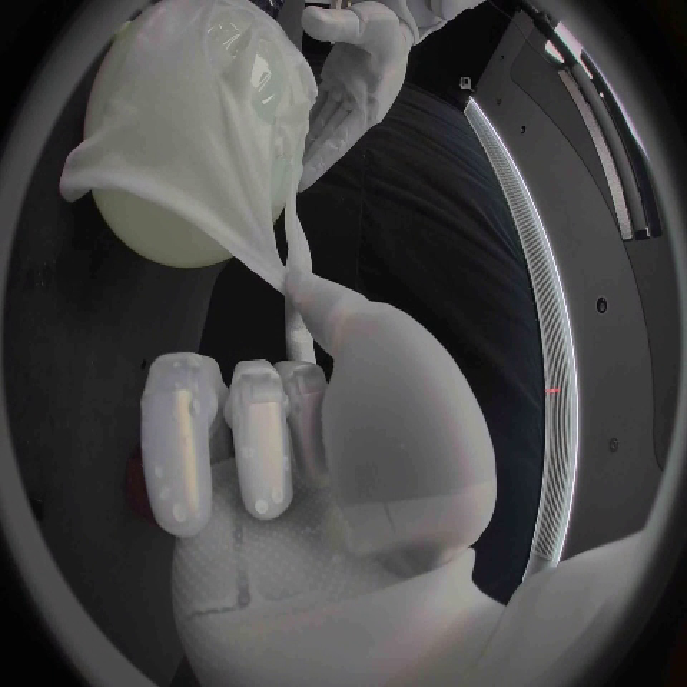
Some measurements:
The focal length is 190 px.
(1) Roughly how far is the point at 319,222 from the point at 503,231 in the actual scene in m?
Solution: approx. 1.240 meters
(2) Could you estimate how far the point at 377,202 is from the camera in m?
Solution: approx. 0.778 meters
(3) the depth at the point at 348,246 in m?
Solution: approx. 0.685 meters
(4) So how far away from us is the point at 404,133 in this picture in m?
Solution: approx. 1.005 meters
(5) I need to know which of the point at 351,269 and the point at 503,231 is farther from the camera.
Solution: the point at 503,231
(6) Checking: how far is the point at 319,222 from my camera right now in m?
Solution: approx. 0.689 meters
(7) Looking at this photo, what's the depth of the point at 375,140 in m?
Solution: approx. 0.923 meters
